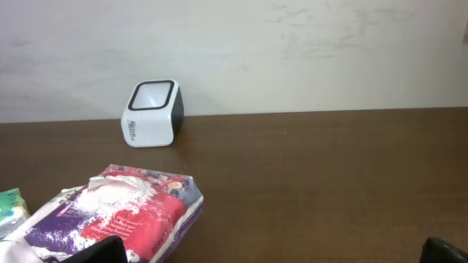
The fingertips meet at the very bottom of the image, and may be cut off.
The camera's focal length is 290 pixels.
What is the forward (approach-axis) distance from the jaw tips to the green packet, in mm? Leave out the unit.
194
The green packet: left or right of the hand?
left
